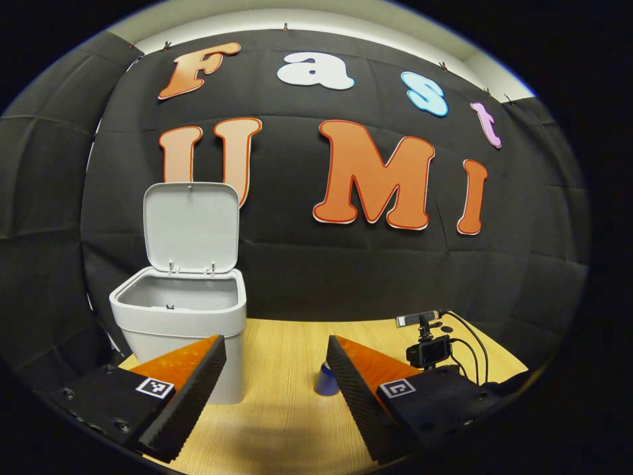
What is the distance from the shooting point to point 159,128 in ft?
1.501

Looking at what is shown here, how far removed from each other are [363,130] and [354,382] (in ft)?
2.037

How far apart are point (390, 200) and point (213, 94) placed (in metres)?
0.656

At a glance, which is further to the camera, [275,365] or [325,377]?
[275,365]

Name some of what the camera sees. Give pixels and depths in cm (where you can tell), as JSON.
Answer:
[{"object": "blue pop can", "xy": [323, 380], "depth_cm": 35.6}, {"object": "white garbage bin", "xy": [176, 316], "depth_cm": 21.6}, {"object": "stand", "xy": [426, 349]}]

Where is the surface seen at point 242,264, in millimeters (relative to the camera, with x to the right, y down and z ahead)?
(-217, 93, 589)

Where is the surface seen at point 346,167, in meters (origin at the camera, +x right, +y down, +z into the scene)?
(0.086, -0.209, 0.536)

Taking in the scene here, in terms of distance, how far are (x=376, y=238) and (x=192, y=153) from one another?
0.616 m

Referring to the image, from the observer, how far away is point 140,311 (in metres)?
0.194

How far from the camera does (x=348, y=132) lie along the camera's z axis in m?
0.514

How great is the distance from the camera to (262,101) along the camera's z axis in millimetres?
479

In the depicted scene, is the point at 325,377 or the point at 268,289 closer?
the point at 325,377

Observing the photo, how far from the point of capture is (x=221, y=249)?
42.6 cm

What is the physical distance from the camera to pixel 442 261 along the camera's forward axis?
2.201ft

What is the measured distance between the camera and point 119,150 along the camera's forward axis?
40.8 centimetres

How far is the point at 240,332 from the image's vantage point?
0.892 ft

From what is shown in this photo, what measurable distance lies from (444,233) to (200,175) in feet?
2.684

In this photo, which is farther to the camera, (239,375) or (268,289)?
(268,289)
